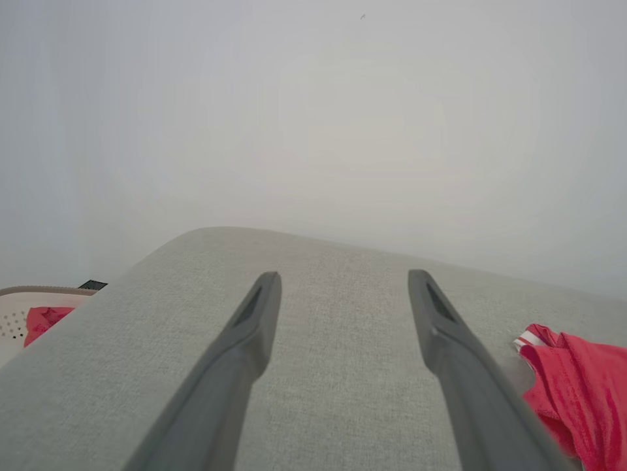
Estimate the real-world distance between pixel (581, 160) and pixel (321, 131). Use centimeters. 47.7 cm
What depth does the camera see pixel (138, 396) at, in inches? 10.2 in
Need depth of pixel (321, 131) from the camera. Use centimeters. 59.0 cm
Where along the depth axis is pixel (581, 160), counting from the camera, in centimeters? 51.9 cm
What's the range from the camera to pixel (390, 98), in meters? 0.543 m
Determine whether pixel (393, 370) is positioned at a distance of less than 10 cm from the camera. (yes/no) no
